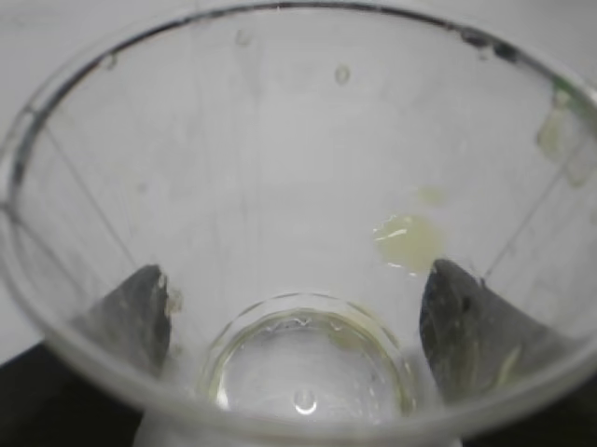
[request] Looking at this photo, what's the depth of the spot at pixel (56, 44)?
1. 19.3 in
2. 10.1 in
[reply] 2.
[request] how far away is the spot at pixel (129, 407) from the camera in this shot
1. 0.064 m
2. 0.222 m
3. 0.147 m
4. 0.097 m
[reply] 4.
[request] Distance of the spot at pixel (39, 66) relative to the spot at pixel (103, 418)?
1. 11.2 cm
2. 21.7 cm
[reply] 2.
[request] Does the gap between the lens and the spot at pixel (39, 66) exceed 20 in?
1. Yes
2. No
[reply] 2.
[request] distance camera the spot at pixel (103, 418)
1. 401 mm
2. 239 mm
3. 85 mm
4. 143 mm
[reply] 3.
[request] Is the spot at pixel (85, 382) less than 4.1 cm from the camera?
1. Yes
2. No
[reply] 2.
